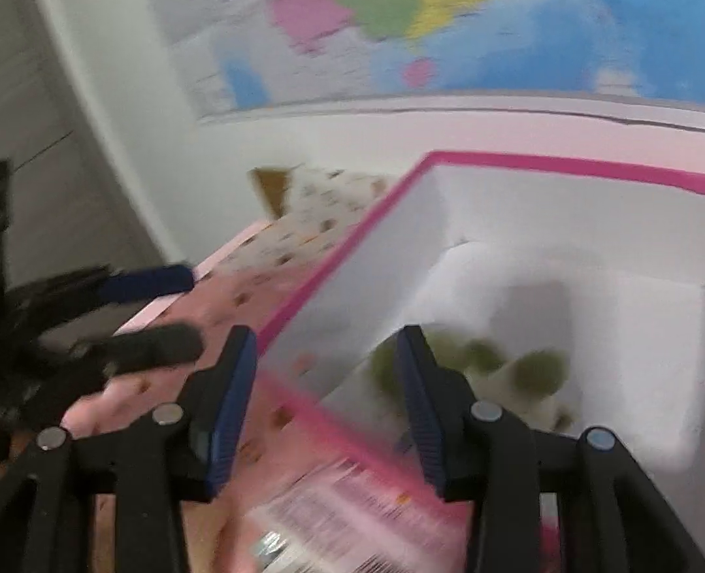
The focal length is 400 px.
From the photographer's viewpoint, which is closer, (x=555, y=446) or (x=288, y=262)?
(x=555, y=446)

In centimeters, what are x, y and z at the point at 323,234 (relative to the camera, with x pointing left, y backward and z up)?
(3.9, -52.6, 6.9)

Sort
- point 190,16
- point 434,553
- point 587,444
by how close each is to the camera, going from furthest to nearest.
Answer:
point 190,16
point 434,553
point 587,444

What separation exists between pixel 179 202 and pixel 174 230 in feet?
0.93

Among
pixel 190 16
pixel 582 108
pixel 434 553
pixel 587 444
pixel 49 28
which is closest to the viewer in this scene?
pixel 587 444

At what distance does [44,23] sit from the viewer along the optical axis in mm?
826

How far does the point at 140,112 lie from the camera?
0.86m

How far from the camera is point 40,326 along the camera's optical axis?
17.5 centimetres

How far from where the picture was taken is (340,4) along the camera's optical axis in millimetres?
325

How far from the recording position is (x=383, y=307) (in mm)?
335

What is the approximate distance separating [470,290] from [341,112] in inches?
9.79

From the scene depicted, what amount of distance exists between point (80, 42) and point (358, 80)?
3.720ft

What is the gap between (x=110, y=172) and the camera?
1.20 m

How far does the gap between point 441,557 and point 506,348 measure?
0.17 m

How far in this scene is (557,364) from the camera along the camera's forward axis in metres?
0.20

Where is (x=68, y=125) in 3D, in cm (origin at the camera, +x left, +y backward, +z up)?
(96.2, -103.3, 52.1)

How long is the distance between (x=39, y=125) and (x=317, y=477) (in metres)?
1.39

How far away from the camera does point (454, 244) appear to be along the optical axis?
1.292 feet

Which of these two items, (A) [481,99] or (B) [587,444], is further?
(A) [481,99]

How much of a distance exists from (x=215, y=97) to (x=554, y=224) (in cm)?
55.2

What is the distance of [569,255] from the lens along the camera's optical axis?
0.31 m

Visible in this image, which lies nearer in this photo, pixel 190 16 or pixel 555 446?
pixel 555 446

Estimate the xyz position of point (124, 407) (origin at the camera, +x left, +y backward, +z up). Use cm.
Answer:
(24.2, -37.3, -13.9)
